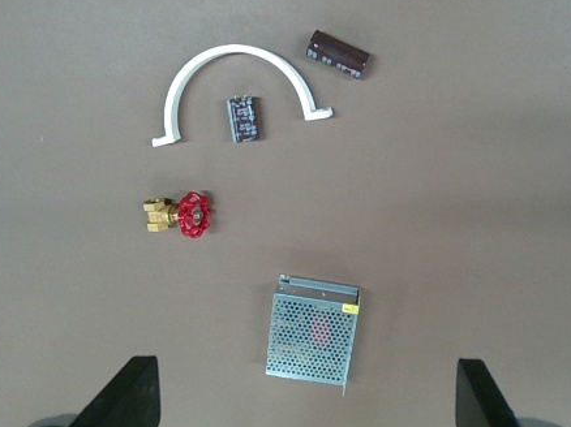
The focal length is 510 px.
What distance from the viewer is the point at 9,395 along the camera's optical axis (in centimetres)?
73.4

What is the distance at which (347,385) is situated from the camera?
651mm

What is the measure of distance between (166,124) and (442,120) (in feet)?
0.988

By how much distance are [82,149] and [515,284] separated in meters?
0.532

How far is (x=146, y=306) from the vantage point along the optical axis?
2.168 ft

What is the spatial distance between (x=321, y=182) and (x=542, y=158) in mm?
248

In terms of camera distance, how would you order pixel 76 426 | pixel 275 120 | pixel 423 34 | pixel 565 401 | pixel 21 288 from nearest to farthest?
pixel 76 426 → pixel 423 34 → pixel 275 120 → pixel 565 401 → pixel 21 288

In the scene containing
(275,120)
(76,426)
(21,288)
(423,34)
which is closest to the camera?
(76,426)

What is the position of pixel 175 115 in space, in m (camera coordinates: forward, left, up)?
(0.571, 0.120, 0.109)

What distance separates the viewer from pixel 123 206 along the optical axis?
0.625m

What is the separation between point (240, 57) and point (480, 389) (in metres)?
0.486

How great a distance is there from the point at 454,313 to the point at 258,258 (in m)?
0.246

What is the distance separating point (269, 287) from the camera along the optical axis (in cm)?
62.7

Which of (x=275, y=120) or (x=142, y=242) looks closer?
(x=275, y=120)

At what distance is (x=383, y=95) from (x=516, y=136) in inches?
6.01

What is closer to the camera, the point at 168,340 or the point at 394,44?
the point at 394,44

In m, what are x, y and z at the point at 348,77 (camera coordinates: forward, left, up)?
(0.538, -0.069, 0.148)

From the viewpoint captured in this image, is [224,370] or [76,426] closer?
[76,426]

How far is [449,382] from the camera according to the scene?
2.056 ft

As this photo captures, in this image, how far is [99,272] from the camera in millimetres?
657

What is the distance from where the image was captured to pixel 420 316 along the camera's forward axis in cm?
60.7

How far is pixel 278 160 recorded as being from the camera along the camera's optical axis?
0.578m

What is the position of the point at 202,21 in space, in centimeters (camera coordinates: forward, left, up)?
(54.6, 8.8, 20.7)
